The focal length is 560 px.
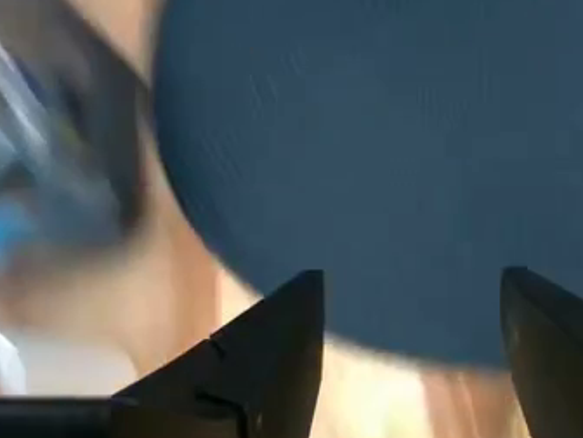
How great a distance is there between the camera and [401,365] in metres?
0.24

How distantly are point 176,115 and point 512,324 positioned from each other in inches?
10.21

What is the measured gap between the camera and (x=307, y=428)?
92mm

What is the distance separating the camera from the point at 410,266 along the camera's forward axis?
25.0 cm

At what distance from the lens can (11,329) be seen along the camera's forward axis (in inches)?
13.06

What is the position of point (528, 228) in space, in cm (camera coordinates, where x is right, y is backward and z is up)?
(10.3, -23.3, -0.4)

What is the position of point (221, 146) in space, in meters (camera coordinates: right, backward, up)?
(-0.036, -0.304, 0.038)

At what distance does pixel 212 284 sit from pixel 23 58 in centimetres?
15.6

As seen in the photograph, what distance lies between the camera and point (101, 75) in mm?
291

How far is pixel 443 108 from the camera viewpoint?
26.0cm

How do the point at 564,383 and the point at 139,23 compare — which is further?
the point at 139,23

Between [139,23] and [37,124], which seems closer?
[37,124]

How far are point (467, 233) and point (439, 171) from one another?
0.03m

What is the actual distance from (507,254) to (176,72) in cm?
20.9

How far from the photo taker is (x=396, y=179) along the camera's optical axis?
0.26 meters

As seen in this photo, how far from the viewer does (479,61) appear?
10.15 inches

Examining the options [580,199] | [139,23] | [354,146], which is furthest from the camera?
[139,23]

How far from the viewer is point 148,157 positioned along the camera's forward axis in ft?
1.02

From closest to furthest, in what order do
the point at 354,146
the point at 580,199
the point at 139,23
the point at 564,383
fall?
1. the point at 564,383
2. the point at 580,199
3. the point at 354,146
4. the point at 139,23

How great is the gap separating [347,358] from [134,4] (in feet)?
0.82

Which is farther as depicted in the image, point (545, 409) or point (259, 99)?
point (259, 99)

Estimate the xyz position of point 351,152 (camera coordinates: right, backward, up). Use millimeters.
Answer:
(30, -274, 33)

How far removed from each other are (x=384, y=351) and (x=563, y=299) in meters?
0.17
